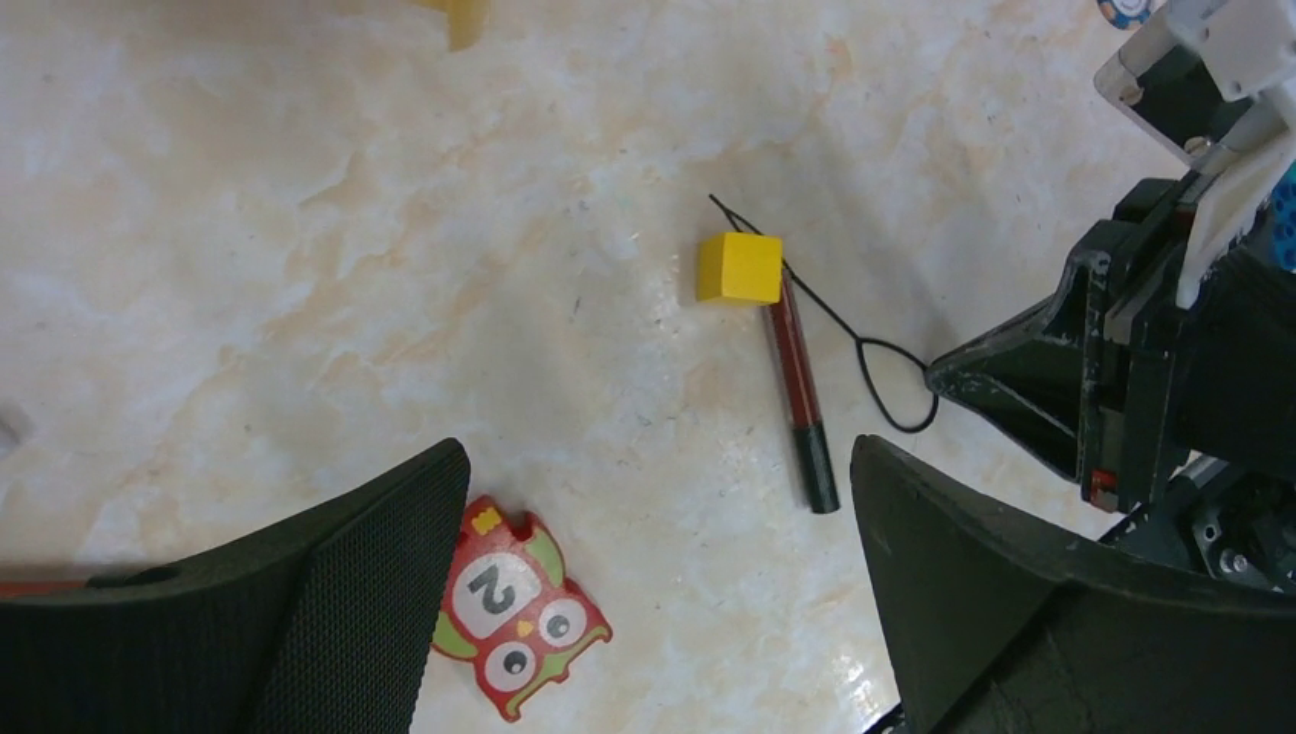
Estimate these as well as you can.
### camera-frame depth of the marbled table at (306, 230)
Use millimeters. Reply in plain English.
The estimated depth of the marbled table at (306, 230) from the camera is 228 millimeters.

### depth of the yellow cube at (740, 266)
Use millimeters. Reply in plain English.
The estimated depth of the yellow cube at (740, 266) from the camera is 251 millimeters.

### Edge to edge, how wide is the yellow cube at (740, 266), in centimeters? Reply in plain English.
The yellow cube at (740, 266) measures 3.3 centimeters across.

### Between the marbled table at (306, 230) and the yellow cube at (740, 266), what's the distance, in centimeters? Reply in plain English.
The distance from the marbled table at (306, 230) to the yellow cube at (740, 266) is 15.6 centimeters.

